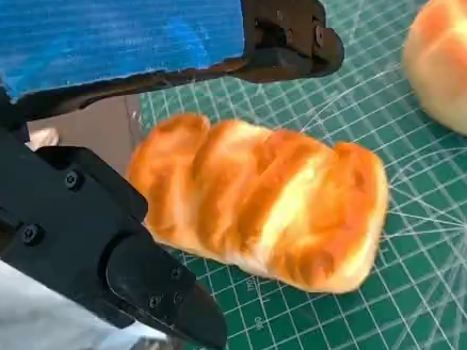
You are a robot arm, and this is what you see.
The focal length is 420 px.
How long is the bread located at <286, 207> in reality?
10.4 cm
Would a ruler show the bread located at <286, 207> as wider than 8 cm? True or false?
false
